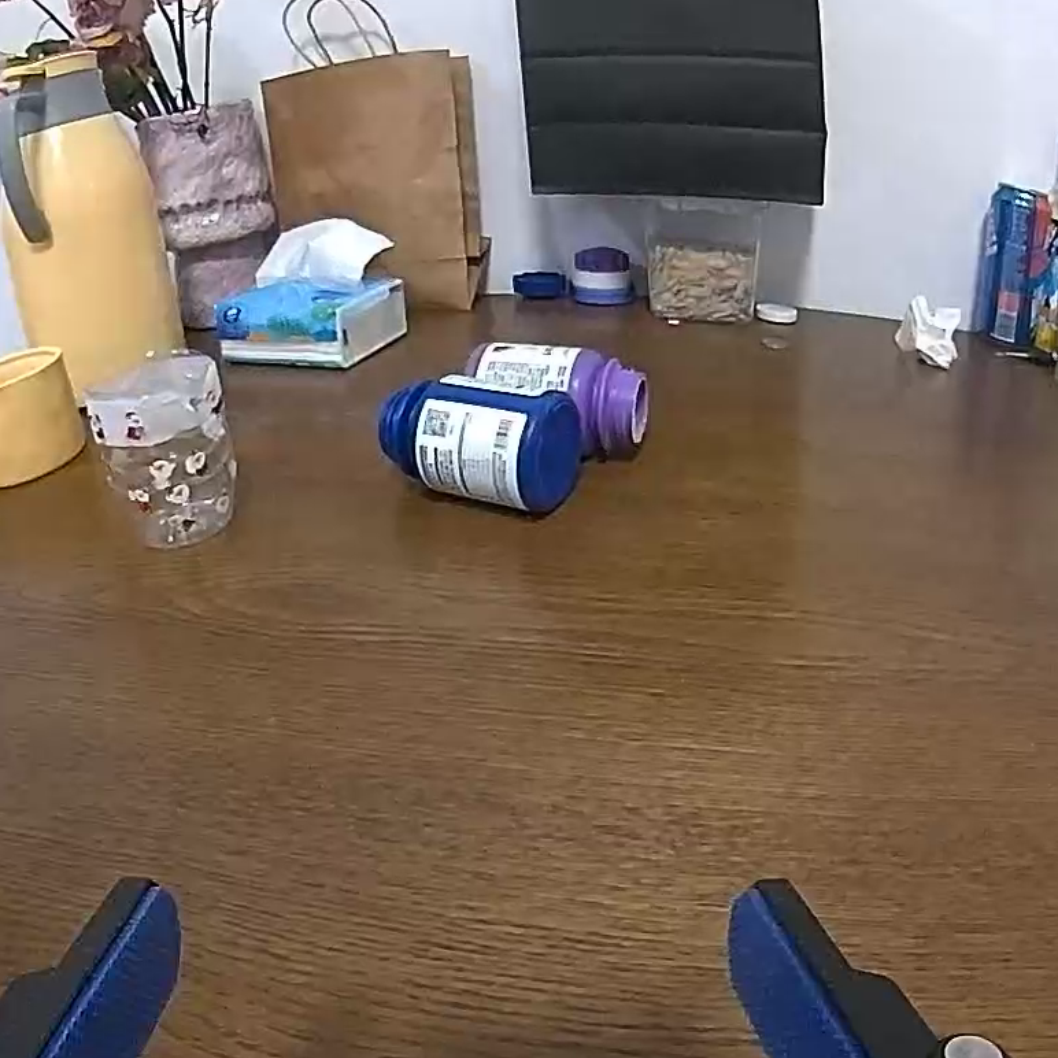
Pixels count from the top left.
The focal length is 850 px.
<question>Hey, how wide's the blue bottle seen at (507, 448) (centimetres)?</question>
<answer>5.4 centimetres wide.</answer>
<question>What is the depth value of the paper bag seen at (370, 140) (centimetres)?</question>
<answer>Looks like 69.1 centimetres.</answer>
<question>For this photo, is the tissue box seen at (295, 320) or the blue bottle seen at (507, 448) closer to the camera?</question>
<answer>That would be the blue bottle.</answer>
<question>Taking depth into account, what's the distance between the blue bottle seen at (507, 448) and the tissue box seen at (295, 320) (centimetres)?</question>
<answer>Straight line: 32.8 centimetres.</answer>
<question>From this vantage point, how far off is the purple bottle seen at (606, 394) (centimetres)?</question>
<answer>Depth: 43.8 centimetres.</answer>
